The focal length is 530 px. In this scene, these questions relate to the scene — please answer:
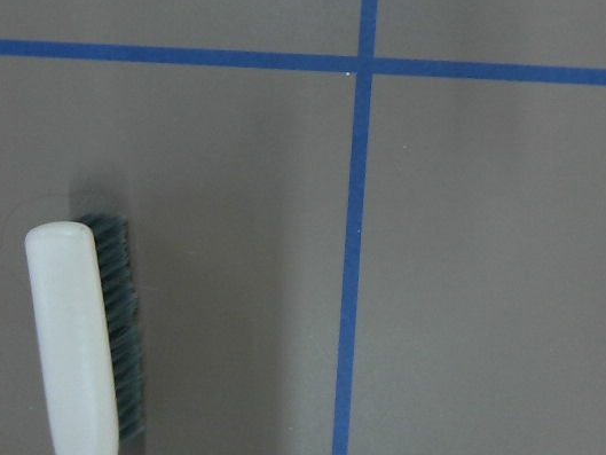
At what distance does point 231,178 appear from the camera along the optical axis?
0.334m

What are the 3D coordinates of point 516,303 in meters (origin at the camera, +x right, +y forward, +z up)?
(0.131, 0.322, -0.047)

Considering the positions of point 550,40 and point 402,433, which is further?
point 402,433

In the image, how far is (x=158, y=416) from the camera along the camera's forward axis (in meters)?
0.351

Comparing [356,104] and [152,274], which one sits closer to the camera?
[356,104]

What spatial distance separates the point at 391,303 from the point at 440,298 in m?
0.031

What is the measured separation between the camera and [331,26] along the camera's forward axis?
0.320m

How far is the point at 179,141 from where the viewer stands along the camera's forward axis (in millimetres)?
335

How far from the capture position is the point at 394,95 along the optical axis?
0.320 meters

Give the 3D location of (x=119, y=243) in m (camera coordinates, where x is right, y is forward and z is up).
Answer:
(-0.116, 0.341, -0.010)

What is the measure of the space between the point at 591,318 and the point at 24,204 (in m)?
0.364

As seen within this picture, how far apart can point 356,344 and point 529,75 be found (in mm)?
195

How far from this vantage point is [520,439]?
32.8cm

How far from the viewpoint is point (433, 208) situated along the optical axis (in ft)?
1.060

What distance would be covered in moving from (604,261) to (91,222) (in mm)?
317

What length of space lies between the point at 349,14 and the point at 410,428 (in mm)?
260

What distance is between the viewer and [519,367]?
32.5 centimetres

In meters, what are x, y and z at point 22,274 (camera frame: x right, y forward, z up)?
(-0.183, 0.353, -0.031)

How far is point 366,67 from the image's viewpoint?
320mm

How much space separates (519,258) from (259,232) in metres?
0.161

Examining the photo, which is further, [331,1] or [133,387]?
[133,387]
